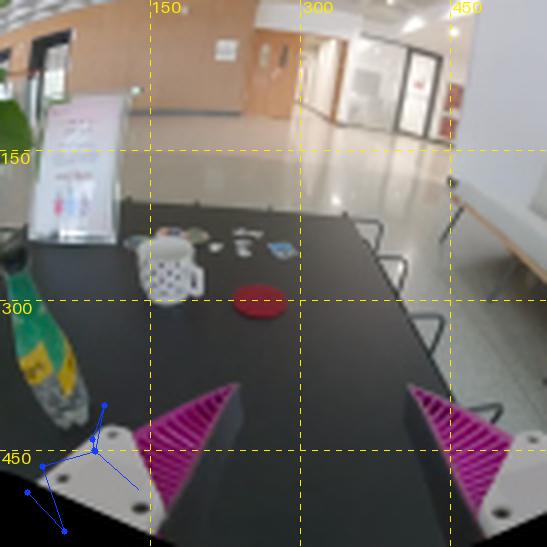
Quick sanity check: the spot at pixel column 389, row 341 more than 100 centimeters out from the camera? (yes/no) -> No.
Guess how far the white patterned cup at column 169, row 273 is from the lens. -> Approx. 51.8 centimeters.
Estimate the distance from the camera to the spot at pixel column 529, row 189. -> Approx. 201.3 centimeters.
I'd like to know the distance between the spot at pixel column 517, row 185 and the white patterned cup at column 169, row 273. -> Approx. 268.8 centimeters.
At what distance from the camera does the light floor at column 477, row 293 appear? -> Approx. 140.6 centimeters.
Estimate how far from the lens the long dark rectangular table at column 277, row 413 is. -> Approx. 38.5 centimeters.
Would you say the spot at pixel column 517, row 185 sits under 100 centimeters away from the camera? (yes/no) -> No.
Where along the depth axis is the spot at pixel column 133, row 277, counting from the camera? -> Approx. 60.3 centimeters.
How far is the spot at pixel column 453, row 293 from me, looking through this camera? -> Approx. 140.2 centimeters.
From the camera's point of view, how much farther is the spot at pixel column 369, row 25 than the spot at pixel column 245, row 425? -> Approx. 533.2 centimeters.
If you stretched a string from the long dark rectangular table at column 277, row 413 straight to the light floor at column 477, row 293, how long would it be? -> Approx. 137.8 centimeters.
